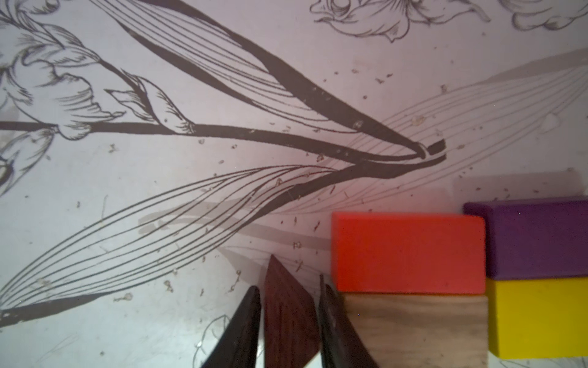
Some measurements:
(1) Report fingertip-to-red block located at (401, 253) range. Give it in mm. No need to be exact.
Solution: 52 mm
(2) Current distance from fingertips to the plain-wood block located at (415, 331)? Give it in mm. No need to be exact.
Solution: 53 mm
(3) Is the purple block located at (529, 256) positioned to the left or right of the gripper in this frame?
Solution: right
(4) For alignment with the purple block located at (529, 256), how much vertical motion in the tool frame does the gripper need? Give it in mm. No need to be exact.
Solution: up 24 mm
